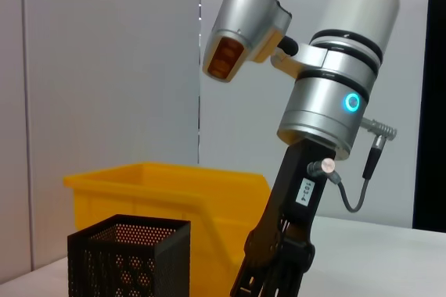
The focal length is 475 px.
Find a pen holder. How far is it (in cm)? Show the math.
Pixel: (129, 285)
Edge pixels: (67, 277), (189, 277)
Apparent size = 189 - 67 = 122 px
Actual size ≈ 9.8 cm
Depth = focal length × actual size / apparent size = 475 × 9.8 / 122 = 38.2 cm
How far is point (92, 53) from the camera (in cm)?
64.1
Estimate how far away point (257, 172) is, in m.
0.904
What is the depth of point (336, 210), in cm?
86.0
